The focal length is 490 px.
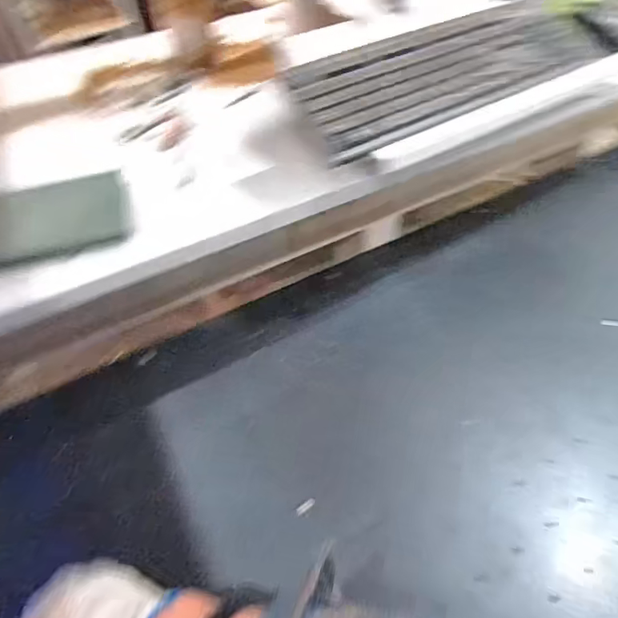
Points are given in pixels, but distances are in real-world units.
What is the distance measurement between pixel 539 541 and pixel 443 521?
0.338ft

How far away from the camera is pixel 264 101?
2.472 feet

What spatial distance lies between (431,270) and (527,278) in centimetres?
14.7

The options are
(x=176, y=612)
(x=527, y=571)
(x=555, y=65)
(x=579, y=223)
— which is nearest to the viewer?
(x=176, y=612)

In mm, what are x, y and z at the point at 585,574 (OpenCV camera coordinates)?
(287, 273, 513)

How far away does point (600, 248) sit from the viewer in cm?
72.1

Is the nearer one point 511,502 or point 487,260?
point 511,502

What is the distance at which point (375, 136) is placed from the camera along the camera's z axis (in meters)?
0.541

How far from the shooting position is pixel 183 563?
590 millimetres

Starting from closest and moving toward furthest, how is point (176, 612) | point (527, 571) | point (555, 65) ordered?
point (176, 612)
point (527, 571)
point (555, 65)

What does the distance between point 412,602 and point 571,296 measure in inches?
18.42

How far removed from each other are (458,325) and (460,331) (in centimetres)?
1.1

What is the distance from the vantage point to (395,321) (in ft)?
2.386

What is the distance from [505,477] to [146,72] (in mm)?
831

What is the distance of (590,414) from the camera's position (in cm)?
61.3

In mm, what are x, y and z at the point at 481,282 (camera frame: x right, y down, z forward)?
(271, -44, 750)

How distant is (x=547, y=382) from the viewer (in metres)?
0.649

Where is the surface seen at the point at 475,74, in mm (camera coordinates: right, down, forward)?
(217, -306, 605)

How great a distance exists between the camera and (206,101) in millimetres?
741

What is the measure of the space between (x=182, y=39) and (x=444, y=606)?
936 millimetres

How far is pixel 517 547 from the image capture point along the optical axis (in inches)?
21.26

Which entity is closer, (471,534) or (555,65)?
(471,534)
